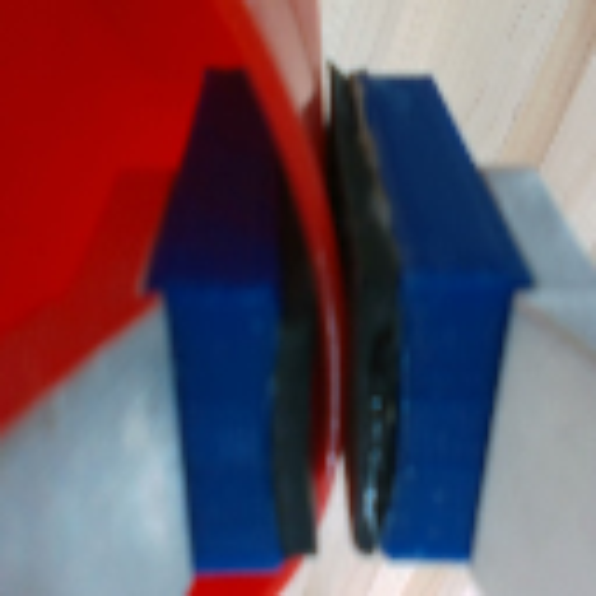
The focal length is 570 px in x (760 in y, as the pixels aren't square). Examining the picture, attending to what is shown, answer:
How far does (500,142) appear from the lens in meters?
0.396

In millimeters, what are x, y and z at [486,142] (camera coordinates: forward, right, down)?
(395, 128, -79)

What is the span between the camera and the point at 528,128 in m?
0.394

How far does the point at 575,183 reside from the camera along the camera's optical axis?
0.416m

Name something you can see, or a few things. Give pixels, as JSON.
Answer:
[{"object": "red cup", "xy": [118, 165]}]

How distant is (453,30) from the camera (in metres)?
0.360

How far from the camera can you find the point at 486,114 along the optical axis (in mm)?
386

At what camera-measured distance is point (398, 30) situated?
35.8 centimetres

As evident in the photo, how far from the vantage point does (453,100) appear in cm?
38.0

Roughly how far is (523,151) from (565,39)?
59 millimetres

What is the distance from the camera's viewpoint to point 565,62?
14.81 inches

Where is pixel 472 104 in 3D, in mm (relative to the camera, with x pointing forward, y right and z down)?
(383, 115, -95)
